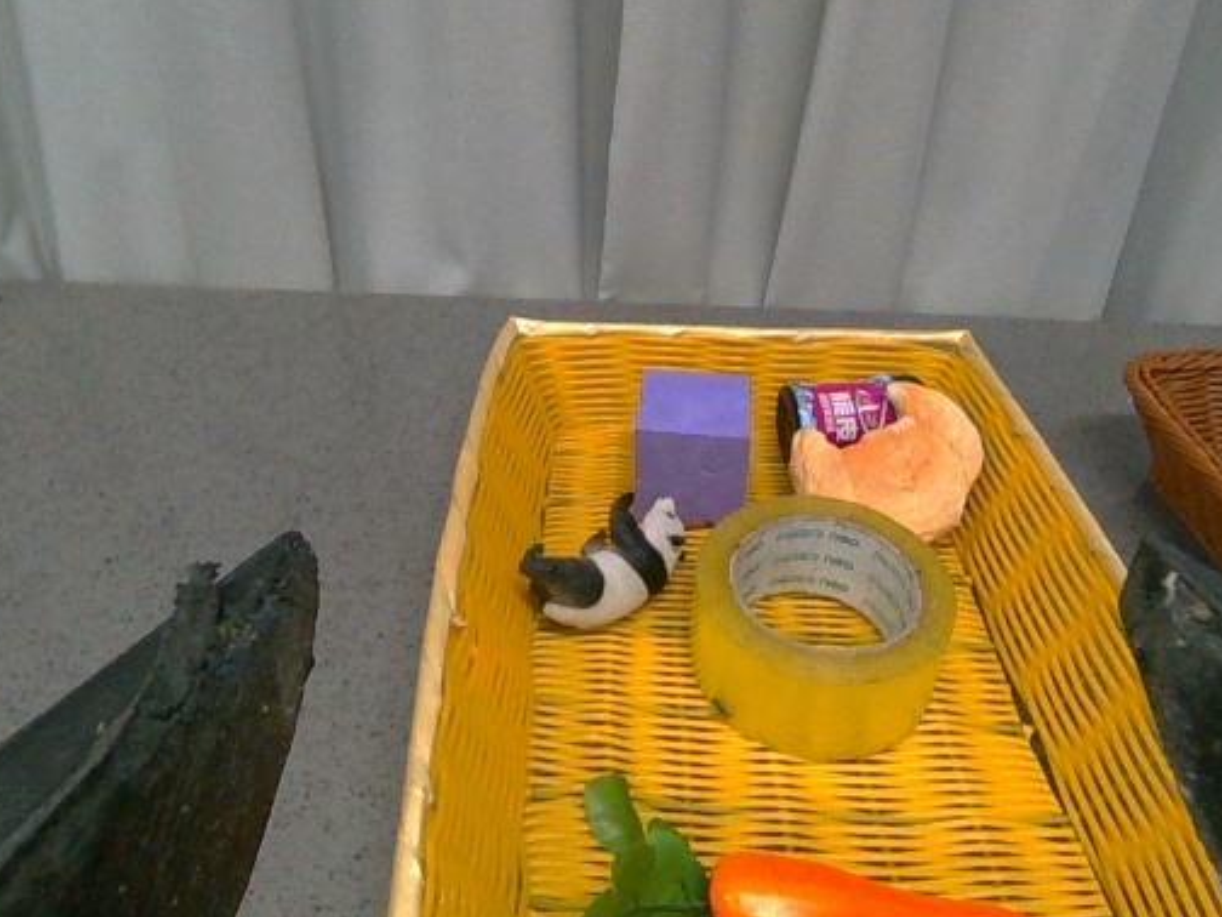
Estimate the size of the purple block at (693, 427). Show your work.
Actual size ≈ 8.0 cm
Edges: (693, 372), (693, 525)
Size in pixels = 525 - 372 = 153 px
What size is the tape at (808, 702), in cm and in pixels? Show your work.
Actual size ≈ 11.5 cm
Edges: (774, 748), (854, 506)
Size in pixels = sqrt((854 - 774)^2 + (748 - 506)^2) = 255 px
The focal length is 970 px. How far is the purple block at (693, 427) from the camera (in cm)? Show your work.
Depth = focal length * actual size / size in pixels = 970 * 8.0 / 153 = 50.7 cm
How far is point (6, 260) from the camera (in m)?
0.71
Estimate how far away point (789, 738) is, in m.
0.39
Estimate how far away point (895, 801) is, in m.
0.38
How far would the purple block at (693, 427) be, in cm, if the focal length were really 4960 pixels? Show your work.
Depth = focal length * actual size / size in pixels = 4960 * 8.0 / 153 = 259.3 cm
